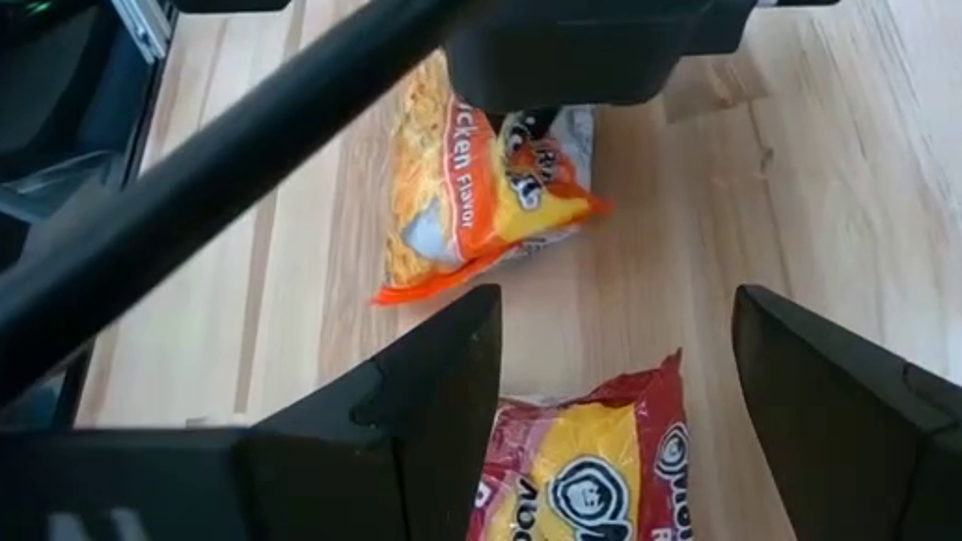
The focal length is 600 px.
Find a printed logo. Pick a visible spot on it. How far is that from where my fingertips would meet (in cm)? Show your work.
Where the fingertips would meet: pixel (622, 310), depth ≈ 10.9 cm
Printed logo: pixel (588, 487), depth ≈ 16.3 cm
Forward = object depth − fingertip depth = 16.3 − 10.9 = 5.4 cm
Right of the fingertips ≈ -0.4 cm
Down from the fingertips ≈ 5.8 cm
Total distance = √(forward² + right² + down²) = √(5.4² + (-0.4)² + 5.8²) = 7.9 cm
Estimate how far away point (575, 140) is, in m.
0.234
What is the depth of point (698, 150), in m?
0.233
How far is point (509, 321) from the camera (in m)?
0.242
